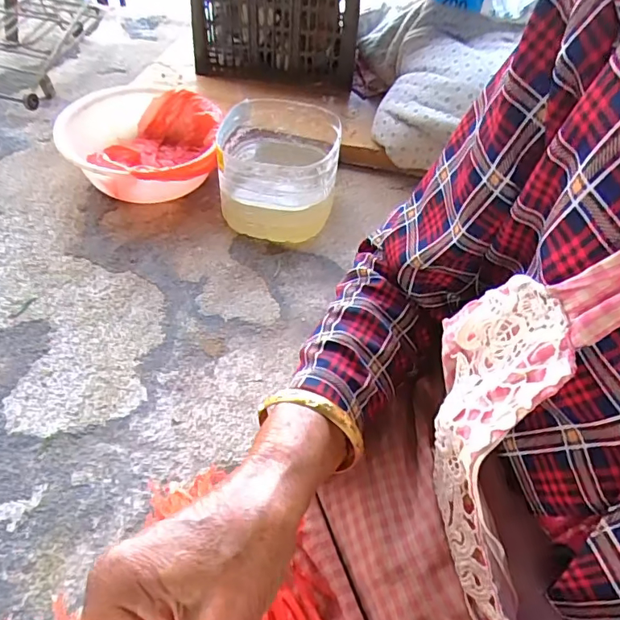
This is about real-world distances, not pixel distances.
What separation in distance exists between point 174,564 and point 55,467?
2.100ft

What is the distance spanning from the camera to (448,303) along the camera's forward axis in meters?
0.346

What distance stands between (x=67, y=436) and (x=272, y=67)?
3.681ft

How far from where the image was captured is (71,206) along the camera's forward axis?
3.573 feet

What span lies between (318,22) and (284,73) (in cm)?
19.0

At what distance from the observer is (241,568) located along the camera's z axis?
0.654 feet

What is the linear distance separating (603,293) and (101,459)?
2.438 ft

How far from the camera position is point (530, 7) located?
111.6 centimetres

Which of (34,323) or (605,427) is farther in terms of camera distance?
(34,323)

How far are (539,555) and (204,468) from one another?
0.574 m

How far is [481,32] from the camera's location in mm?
1121

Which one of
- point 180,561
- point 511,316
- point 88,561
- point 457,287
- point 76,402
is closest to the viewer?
point 180,561

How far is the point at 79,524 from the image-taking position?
682 mm

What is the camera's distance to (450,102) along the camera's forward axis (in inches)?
42.59

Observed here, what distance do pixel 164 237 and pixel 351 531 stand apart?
888 millimetres

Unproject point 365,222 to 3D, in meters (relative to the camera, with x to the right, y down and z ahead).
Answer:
(0.131, -0.205, 1.143)

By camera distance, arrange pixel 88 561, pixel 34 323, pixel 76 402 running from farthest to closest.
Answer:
1. pixel 34 323
2. pixel 76 402
3. pixel 88 561

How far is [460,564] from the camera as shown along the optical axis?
0.272 metres

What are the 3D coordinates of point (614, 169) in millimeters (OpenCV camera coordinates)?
(110, -50, 175)

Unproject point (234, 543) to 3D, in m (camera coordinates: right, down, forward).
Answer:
(-0.031, 0.097, 0.202)

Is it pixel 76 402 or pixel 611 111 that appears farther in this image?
pixel 76 402

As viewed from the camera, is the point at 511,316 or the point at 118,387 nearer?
the point at 511,316

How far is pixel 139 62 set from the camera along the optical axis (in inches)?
60.88
